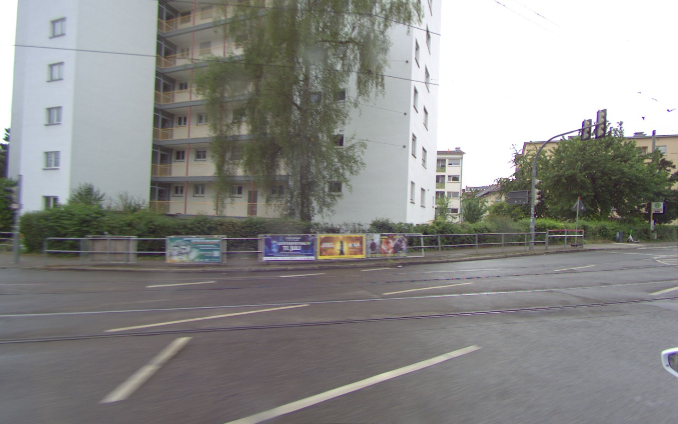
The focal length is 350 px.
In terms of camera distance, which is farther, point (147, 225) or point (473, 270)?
point (147, 225)

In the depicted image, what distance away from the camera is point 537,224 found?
73.8 ft

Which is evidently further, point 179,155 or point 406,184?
point 179,155

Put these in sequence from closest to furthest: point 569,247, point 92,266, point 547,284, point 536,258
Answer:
point 547,284 → point 92,266 → point 536,258 → point 569,247

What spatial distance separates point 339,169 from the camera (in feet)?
56.3

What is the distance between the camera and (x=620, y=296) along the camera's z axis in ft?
21.6

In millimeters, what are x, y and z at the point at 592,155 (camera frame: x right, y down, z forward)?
(22365, -5094, 31071)

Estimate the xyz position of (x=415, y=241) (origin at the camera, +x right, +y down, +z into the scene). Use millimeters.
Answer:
(3557, 1244, 16807)

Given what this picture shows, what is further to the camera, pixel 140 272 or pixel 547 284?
pixel 140 272

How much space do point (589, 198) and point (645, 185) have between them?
14.0 ft

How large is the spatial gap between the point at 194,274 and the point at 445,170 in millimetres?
55468

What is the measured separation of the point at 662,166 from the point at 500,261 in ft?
119

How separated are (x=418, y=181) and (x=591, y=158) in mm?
18185

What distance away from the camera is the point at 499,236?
20855 millimetres

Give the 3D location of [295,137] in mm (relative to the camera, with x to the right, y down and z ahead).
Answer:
(-1949, -3091, 14586)

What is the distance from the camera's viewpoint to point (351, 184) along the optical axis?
68.9 ft

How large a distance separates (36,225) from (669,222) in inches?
2250

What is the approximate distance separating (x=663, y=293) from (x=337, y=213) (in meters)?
15.9

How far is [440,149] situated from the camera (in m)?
61.3

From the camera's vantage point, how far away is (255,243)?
14239 mm

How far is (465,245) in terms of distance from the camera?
17.8m

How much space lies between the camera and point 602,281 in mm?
8342

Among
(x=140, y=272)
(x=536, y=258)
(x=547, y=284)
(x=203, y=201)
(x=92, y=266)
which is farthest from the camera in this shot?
(x=203, y=201)
